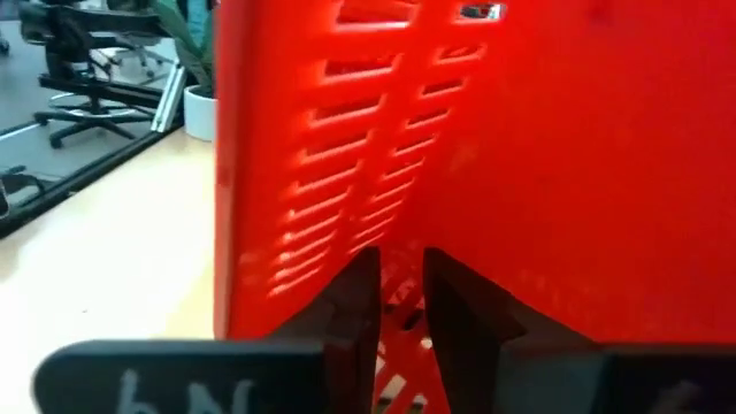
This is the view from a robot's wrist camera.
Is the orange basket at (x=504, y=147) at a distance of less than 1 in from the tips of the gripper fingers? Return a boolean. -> False
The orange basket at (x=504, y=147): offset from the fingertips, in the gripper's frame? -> Right 1.5 in, up 1.1 in, forward 1.5 in
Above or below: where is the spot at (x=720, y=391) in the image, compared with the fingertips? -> Below
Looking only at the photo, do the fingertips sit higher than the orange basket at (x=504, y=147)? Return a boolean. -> False
